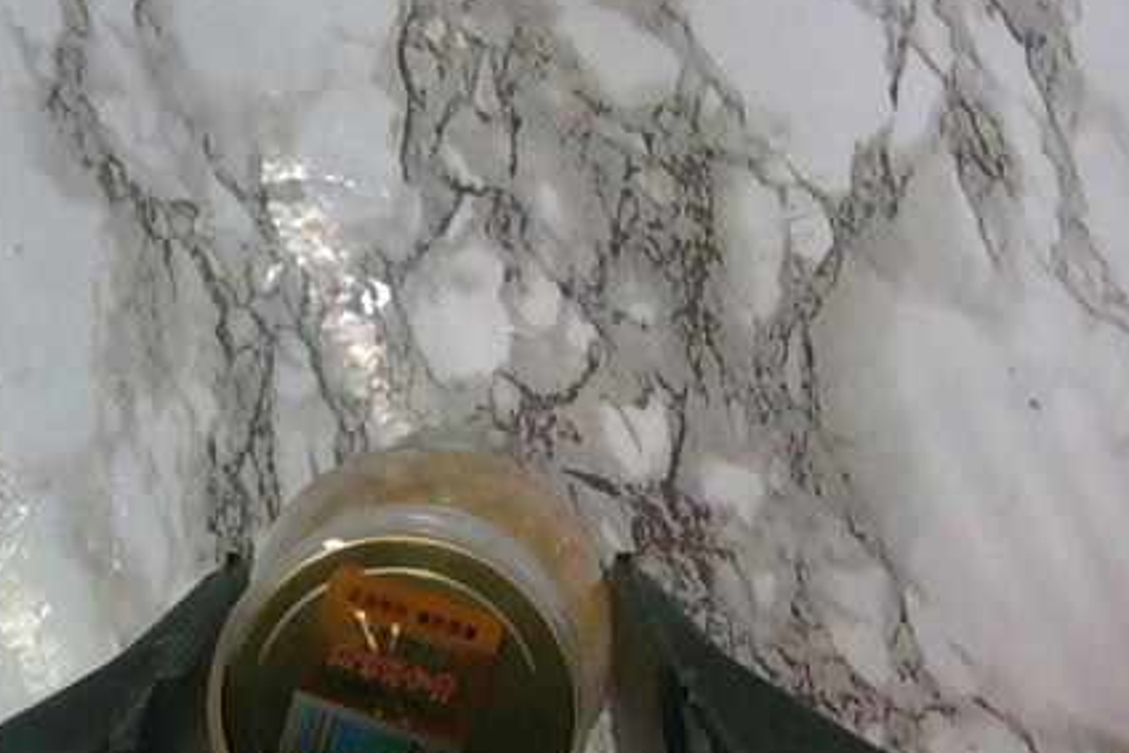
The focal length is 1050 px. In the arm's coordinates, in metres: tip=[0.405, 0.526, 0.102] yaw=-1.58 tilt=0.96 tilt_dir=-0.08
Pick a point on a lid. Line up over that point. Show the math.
Lid: pixel (392, 685)
Where the gripper would land: (435, 596)
Gap right in the picture ≈ -0.007 m
Gap up in the picture ≈ -0.008 m
Picture right, in the arm's axes = (cos(yaw), sin(yaw)) = (cos(-1.58), sin(-1.58)) = (-0.009, -1.000)
Picture up, in the arm's axes = (-sin(yaw), cos(yaw)) = (1.000, -0.009)
Move = gap right × picture right + gap up × picture up = -0.007 × (-0.009, -1.000) + (-0.008) × (1.000, -0.009) = (-0.008, 0.007) m
Target = tip + move = (0.405, 0.526) + (-0.008, 0.007) = (0.397, 0.533) m
Length of the move = √((-0.008)² + 0.007²) = 0.011 m
Lined up already (within 0.02 m)? 0.011 < 0.02, so yes
